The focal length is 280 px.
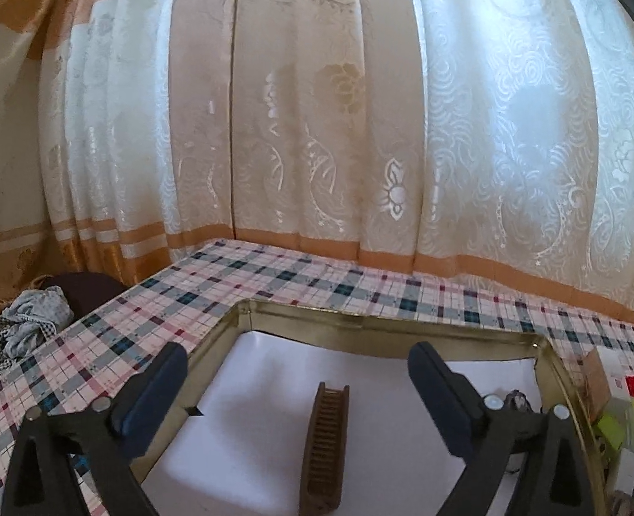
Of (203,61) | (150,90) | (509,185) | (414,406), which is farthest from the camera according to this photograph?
(150,90)

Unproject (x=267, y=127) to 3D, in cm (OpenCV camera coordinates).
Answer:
(-7.2, -19.7, 38.2)

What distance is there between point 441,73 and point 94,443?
0.398m

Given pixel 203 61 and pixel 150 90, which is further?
pixel 150 90

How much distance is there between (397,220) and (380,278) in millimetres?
83

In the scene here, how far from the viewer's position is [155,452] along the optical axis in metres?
0.121

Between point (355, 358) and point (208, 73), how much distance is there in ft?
1.501

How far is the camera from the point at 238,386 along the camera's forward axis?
0.192 metres

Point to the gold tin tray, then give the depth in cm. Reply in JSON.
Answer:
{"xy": [350, 319], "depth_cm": 22.3}

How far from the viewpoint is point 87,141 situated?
19.52 inches

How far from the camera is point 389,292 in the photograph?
349mm

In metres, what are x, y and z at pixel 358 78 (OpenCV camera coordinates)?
(0.060, -0.243, 0.319)

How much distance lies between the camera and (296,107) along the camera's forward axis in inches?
14.09

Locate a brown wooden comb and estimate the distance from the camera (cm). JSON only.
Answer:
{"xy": [324, 451], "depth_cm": 13.7}

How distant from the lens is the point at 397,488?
122mm

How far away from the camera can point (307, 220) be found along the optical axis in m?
0.430

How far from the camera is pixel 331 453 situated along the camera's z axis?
0.136m

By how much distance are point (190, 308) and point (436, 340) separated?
0.871 ft
